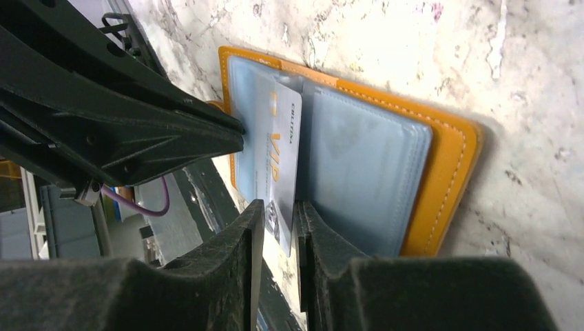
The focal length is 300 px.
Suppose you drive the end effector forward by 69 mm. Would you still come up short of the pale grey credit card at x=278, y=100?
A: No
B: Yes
A
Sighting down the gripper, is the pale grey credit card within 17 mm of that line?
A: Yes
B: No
B
